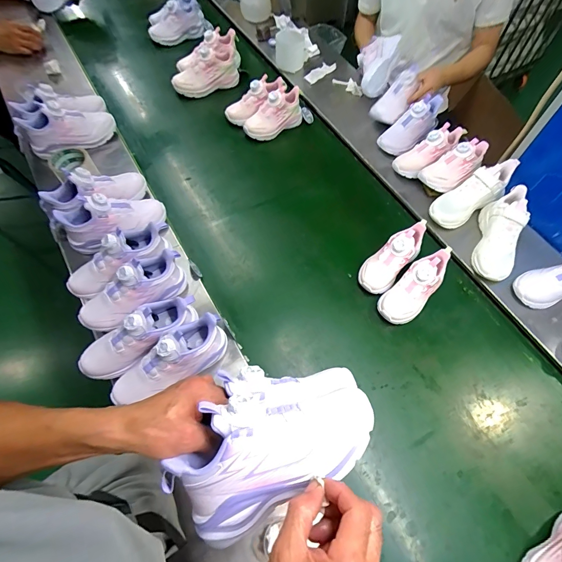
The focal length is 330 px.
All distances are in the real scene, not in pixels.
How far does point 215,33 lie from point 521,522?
142.1cm

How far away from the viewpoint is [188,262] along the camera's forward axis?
76.9 centimetres

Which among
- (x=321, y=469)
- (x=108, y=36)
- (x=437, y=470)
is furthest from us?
(x=108, y=36)

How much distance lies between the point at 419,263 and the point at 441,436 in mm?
352

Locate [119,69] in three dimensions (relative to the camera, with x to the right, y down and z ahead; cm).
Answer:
(-58.5, -76.7, 128.9)

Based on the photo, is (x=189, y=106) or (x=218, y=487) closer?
(x=218, y=487)

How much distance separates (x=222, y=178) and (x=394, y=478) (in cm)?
83.2

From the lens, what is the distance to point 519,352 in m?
0.700

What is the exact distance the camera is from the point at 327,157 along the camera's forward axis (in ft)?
3.318

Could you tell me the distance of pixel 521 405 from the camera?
2.113ft

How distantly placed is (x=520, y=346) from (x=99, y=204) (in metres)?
0.976

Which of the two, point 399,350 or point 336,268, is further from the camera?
point 336,268

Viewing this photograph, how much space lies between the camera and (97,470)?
46.4cm

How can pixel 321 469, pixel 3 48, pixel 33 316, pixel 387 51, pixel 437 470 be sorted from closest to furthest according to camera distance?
pixel 321 469
pixel 437 470
pixel 387 51
pixel 3 48
pixel 33 316

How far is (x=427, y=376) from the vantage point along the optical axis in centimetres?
68.2

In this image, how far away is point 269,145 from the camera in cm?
103.4

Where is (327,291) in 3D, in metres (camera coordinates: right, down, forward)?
(0.112, 0.026, 0.784)

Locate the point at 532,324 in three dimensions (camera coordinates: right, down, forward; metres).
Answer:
(0.566, 0.097, 0.710)

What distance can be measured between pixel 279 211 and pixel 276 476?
717mm

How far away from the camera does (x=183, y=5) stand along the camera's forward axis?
3.749ft

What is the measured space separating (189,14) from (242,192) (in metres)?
0.717

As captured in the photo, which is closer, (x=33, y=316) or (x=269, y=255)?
(x=269, y=255)

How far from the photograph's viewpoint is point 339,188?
954 millimetres
